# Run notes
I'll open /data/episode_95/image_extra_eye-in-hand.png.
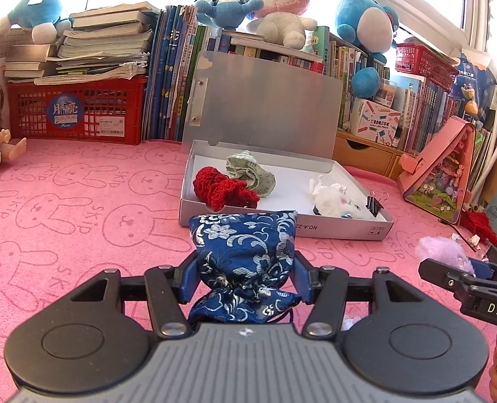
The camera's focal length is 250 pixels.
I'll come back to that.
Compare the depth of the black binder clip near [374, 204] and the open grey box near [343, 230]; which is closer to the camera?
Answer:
open grey box
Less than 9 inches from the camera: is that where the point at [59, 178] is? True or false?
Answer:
False
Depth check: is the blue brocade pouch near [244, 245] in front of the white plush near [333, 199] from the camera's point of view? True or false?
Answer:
True
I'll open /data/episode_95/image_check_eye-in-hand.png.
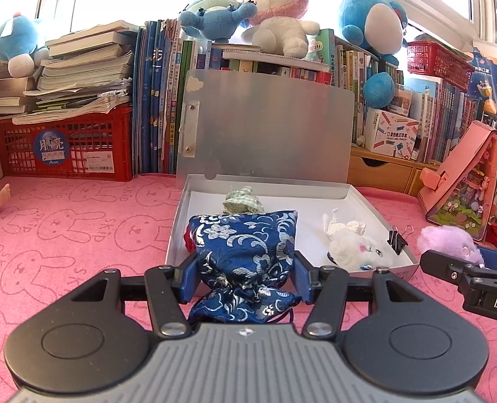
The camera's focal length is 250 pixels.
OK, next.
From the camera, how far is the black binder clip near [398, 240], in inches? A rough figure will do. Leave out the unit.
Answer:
11
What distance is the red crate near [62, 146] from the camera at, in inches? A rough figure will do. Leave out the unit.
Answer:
15
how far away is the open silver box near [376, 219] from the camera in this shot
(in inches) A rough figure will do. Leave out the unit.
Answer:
14
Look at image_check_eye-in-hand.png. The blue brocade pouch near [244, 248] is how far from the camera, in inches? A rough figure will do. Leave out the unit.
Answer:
5
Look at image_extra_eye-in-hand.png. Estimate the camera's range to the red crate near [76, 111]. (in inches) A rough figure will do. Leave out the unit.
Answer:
16
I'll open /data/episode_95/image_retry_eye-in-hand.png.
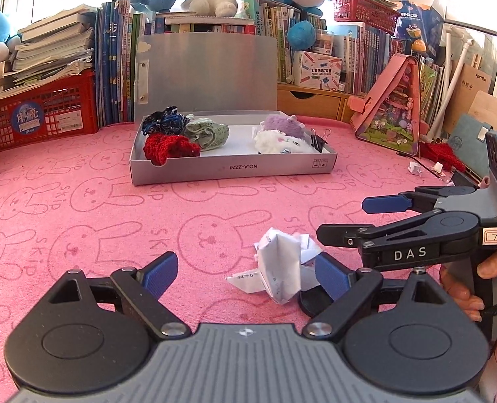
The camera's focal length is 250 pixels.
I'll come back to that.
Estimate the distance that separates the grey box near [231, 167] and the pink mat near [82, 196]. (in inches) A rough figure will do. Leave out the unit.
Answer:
8
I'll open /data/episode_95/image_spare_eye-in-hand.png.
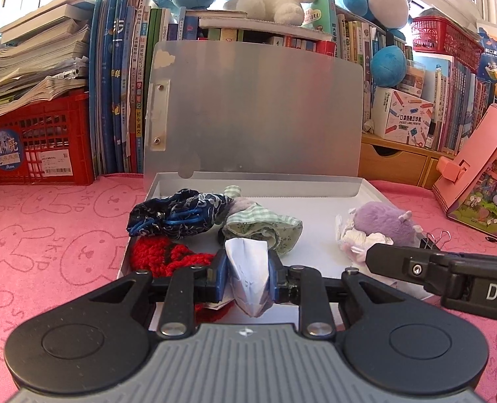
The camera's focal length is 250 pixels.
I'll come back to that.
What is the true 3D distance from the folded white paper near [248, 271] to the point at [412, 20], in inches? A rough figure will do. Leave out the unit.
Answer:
27
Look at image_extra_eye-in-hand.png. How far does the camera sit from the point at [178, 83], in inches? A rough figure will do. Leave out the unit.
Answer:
17
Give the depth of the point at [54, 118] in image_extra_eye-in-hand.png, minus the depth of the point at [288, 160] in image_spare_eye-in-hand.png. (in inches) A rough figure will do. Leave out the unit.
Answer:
2
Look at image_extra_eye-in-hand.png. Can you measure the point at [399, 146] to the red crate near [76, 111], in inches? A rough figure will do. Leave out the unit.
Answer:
31
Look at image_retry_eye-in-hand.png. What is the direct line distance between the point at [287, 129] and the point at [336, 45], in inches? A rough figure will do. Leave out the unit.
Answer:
15
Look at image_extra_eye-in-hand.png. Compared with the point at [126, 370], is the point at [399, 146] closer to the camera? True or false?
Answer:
False
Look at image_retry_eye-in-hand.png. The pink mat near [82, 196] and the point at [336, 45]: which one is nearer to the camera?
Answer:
pink mat near [82, 196]
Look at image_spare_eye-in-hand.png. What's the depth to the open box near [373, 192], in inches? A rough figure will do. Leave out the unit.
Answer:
13
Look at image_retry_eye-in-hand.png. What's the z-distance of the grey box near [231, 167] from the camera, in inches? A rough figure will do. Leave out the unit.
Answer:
12
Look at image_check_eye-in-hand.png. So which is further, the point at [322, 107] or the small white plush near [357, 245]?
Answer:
point at [322, 107]
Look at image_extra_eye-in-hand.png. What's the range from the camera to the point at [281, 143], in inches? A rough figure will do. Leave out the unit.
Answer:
19
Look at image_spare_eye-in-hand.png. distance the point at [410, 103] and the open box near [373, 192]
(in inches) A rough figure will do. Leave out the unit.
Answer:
8
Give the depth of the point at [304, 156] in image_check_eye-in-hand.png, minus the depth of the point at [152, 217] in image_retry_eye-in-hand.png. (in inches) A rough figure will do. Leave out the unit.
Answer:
7
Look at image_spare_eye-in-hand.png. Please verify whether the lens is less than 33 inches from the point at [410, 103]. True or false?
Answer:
True
